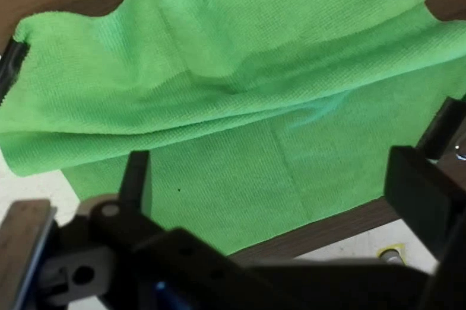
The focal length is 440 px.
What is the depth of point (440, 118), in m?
0.30
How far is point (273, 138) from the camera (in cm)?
30.2
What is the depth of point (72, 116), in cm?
28.0
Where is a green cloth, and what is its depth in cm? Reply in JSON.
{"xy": [261, 69], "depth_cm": 28.1}
